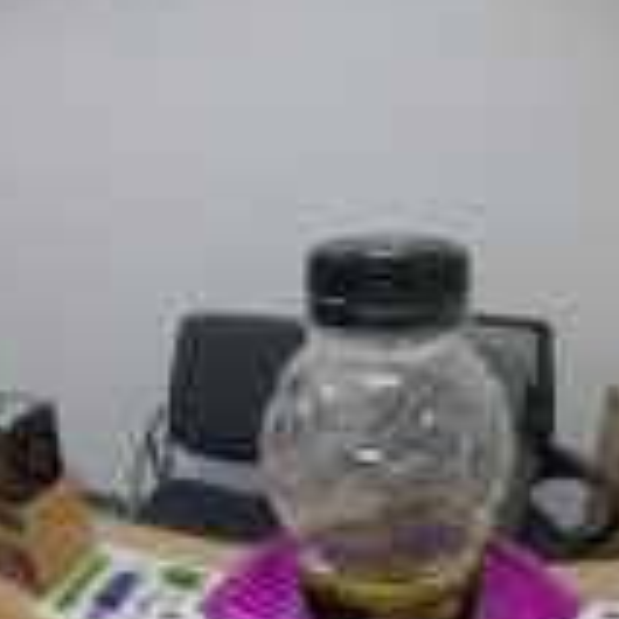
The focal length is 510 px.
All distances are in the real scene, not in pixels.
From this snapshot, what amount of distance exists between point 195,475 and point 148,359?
41.8 centimetres

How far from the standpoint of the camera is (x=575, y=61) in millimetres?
1319

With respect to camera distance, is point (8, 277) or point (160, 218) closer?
point (160, 218)

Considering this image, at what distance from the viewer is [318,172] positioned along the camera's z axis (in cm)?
150.4

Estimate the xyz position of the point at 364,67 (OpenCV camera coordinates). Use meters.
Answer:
(0.145, -0.747, 1.441)

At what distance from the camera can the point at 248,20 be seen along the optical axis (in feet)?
4.87

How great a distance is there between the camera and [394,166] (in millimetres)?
1463

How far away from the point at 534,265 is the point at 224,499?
43.73 inches

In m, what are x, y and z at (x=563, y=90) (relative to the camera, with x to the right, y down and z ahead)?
(0.758, -0.700, 1.339)

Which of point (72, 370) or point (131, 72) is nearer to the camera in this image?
point (131, 72)

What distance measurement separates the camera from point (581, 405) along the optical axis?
1434 millimetres

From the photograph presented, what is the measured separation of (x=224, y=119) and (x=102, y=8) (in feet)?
2.52

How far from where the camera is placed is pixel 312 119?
148.7 centimetres

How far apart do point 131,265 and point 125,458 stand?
2.263 feet

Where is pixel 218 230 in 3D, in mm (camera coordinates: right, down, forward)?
(-289, -247, 1576)

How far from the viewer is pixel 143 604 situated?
1.249 feet

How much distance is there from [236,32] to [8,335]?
139.6cm

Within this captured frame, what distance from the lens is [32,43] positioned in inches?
63.85

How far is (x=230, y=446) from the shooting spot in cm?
130.3

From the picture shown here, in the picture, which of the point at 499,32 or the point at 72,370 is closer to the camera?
the point at 499,32

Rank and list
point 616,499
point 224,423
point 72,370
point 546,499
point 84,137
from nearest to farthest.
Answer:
point 616,499 → point 224,423 → point 546,499 → point 84,137 → point 72,370

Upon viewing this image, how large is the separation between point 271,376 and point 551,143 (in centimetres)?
107.1

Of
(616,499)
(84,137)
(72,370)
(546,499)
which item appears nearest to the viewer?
(616,499)
